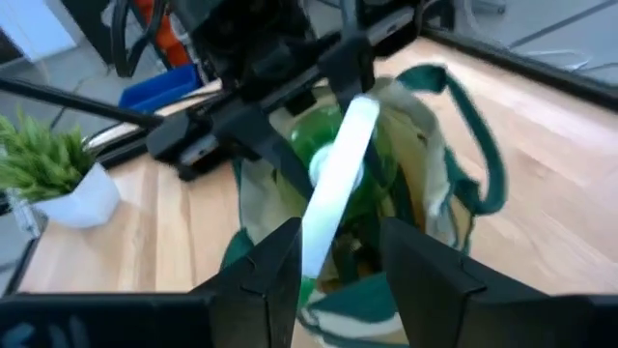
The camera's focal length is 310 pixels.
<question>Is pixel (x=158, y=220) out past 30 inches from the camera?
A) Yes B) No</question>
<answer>B</answer>
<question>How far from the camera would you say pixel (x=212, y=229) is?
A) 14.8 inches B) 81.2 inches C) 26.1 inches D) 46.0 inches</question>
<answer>A</answer>
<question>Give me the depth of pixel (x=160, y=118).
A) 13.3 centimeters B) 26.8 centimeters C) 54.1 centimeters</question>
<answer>C</answer>
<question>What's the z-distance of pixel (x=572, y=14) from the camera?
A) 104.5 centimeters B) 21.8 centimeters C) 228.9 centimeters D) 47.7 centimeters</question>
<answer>C</answer>
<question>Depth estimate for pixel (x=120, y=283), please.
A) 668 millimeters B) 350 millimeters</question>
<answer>B</answer>
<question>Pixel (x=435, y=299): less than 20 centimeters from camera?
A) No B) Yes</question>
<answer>B</answer>
